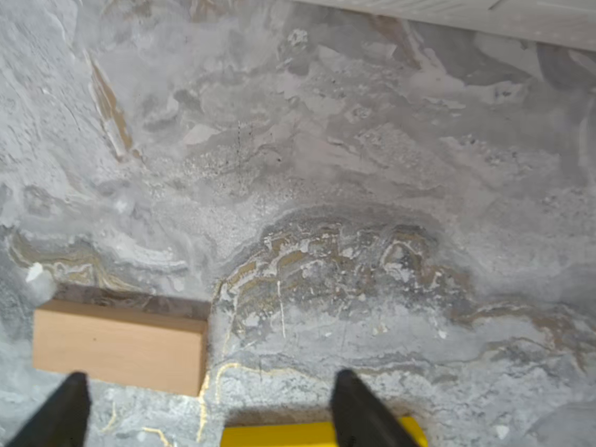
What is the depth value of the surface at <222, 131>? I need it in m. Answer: 0.172 meters.
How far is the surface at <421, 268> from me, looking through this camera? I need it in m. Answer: 0.184 meters.
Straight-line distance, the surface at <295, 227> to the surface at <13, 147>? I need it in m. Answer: 0.162 meters.
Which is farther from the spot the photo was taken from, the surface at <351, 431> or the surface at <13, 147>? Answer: The surface at <13, 147>.
